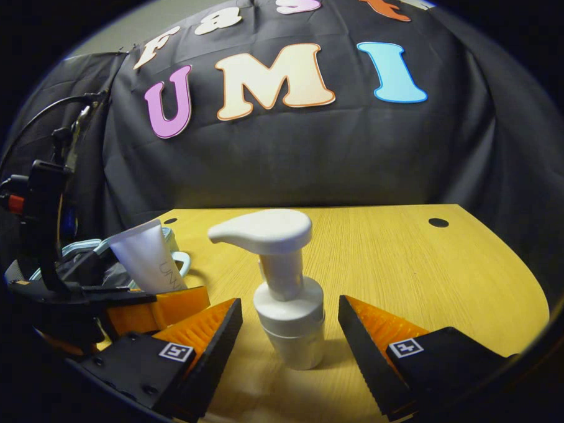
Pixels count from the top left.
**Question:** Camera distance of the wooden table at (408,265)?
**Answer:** Maybe 28.3 centimeters.

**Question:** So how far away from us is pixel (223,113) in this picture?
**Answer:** Approximately 56.5 centimeters.

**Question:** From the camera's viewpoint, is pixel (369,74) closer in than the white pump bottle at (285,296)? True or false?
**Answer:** false

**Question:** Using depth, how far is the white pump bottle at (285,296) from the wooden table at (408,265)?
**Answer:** Close to 28.5 centimeters.

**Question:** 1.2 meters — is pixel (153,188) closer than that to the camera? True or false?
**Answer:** true

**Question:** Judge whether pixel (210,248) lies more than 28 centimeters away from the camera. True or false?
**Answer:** true

